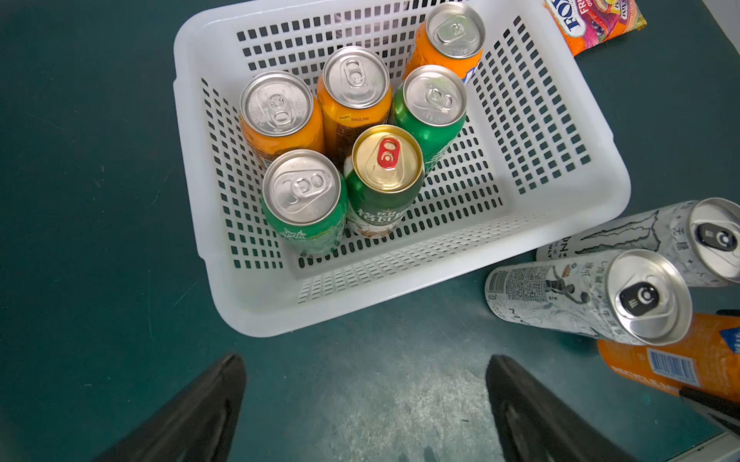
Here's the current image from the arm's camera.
In image coordinates where y increases downward, which object has the smaller y value: the silver-white can at 618,295 or the dark green-and-white can at 304,188? Return JSON. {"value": "the dark green-and-white can"}
In the image, which direction should the silver-white can at 618,295 be nudged to increase its distance from the dark green-and-white can at 304,188, left or right? Return JSON. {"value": "right"}
Drawing a vertical divider line midway between the silver-white can at 618,295 and the orange Fanta can at 451,34, which side of it is the orange Fanta can at 451,34 on, left or right? Return JSON. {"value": "left"}
Between the white perforated plastic basket at 530,178 and the image centre, which has the smaller pixel x-coordinate, the centre or the object? Return JSON. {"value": "the centre"}
If this photo were rotated 90 degrees counterclockwise, would the dark green-and-white can at 304,188 end up below or above the orange Fanta can at 451,34? Return JSON. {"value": "below"}
If the white perforated plastic basket at 530,178 were pushed directly away from the centre of the photo, which way would it move in the image, right or left? Return JSON. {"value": "right"}
